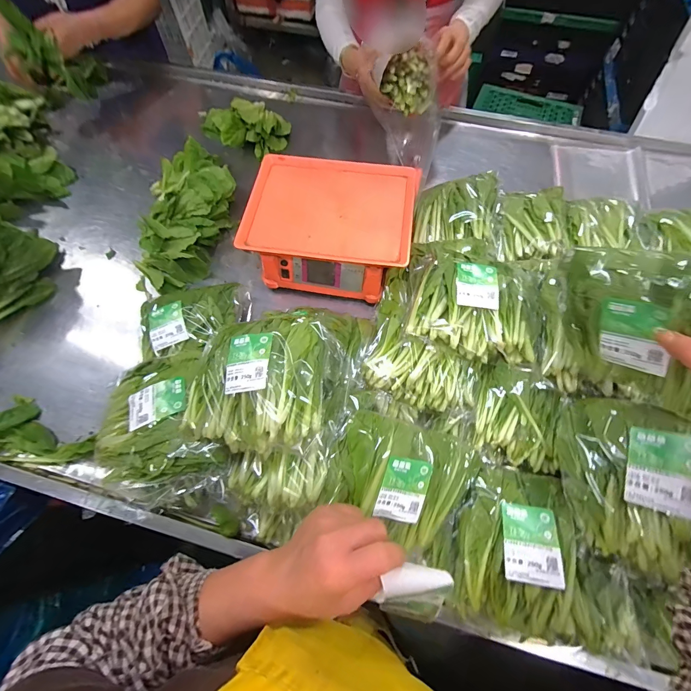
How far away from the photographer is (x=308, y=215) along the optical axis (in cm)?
58.7

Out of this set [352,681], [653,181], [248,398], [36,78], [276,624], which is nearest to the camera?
[352,681]

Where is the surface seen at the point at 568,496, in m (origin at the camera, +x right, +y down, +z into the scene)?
(0.262, 0.178, 0.390)

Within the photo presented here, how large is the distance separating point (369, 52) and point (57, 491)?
3.268 ft

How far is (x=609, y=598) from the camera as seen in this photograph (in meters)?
0.367

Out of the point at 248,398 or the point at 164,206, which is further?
the point at 164,206

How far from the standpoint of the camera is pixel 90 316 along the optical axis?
65.7 cm

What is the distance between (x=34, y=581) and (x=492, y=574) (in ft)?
2.630

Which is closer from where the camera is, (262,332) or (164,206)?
(262,332)

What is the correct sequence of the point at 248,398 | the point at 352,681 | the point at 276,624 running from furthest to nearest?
the point at 248,398
the point at 276,624
the point at 352,681

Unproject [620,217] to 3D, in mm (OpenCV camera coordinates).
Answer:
(529, -247, 638)

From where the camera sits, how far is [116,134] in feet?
3.278

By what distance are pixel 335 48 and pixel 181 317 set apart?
707 mm

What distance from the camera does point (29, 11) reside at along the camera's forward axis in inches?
34.64

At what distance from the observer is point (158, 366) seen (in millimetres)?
500

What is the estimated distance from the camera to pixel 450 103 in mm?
980

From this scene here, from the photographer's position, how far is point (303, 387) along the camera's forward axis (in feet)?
1.317

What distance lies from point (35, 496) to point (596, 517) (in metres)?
0.802

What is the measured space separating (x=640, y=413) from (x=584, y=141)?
0.797 metres

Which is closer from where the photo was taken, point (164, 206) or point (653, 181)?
point (164, 206)

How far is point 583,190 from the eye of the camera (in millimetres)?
765

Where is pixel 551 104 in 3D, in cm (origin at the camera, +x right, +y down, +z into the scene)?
(78.2, -91.5, 125.5)

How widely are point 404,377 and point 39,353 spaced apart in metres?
0.685
